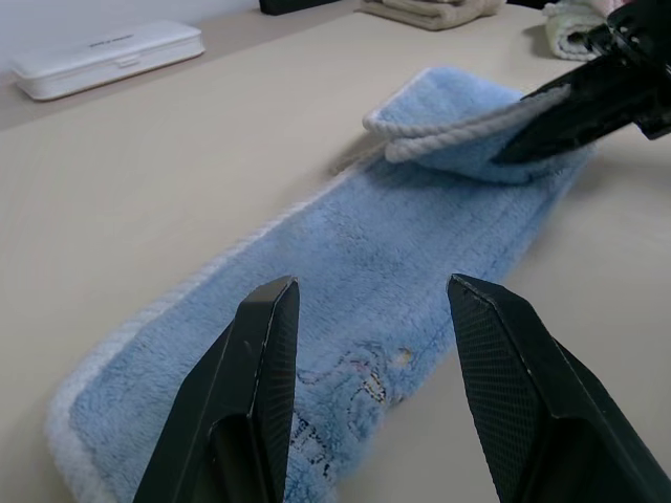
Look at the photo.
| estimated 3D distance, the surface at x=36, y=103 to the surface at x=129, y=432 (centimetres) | 40.8 |
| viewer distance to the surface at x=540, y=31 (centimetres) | 48.1 |
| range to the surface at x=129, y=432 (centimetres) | 13.3 |
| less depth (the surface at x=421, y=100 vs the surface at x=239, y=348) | surface at x=239, y=348 |
